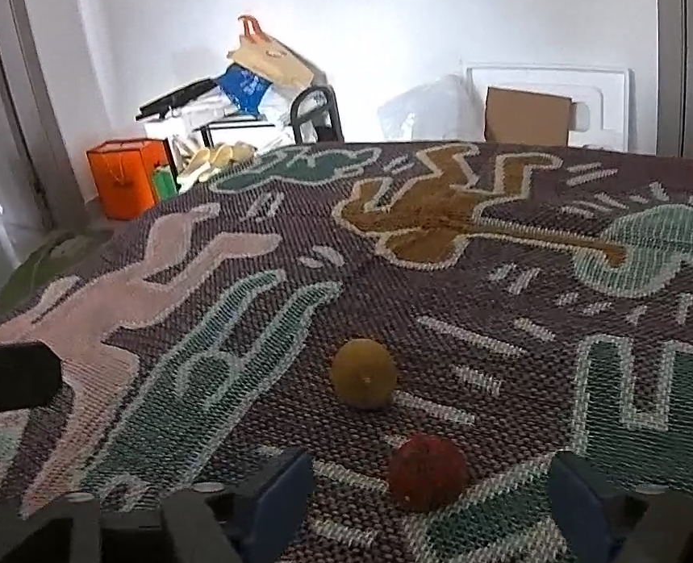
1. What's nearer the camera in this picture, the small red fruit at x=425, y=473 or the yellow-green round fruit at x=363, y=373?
the small red fruit
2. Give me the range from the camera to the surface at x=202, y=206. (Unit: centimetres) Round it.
45 centimetres
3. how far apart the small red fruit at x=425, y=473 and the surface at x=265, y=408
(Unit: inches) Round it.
3 inches
